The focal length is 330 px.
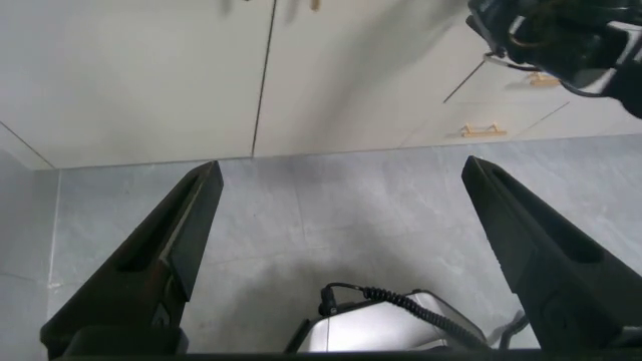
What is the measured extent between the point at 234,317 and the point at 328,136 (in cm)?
45.4

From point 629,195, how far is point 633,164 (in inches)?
6.68

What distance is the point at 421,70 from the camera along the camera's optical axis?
59.9cm

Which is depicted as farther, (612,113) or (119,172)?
(612,113)

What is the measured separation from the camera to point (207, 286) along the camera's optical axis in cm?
72.6

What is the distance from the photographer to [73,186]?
71.1 cm

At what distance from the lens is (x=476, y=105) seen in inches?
30.78

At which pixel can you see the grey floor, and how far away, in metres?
[331,230], 0.854 metres

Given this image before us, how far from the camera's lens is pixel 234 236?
78.1cm

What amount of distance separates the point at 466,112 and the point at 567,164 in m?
0.695

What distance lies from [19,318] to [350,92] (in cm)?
69.8

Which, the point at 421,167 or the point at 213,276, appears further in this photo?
the point at 421,167

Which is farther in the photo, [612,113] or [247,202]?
[612,113]

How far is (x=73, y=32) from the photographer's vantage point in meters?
0.370

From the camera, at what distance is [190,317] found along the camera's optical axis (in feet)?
2.274

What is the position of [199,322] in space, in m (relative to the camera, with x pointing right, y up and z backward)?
(-0.256, -0.296, -0.695)

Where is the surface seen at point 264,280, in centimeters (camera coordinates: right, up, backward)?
(-12.8, -22.6, -76.4)

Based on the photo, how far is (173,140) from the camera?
0.624 meters
